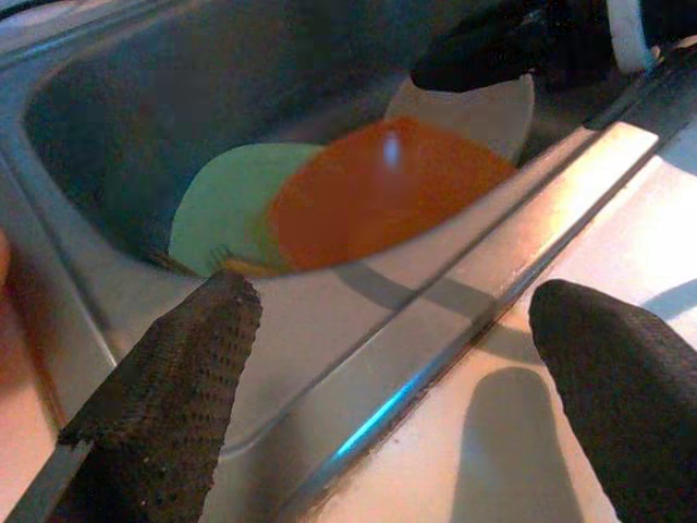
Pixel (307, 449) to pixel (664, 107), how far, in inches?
About 7.9 in, straight-line.

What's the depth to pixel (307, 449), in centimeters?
Its depth is about 11.8 cm.

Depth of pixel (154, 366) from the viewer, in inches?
The camera is 2.6 in from pixel (154, 366).

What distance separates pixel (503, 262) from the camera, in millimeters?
About 149 mm from the camera.

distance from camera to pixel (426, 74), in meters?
0.259 m.

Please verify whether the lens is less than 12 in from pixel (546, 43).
Yes

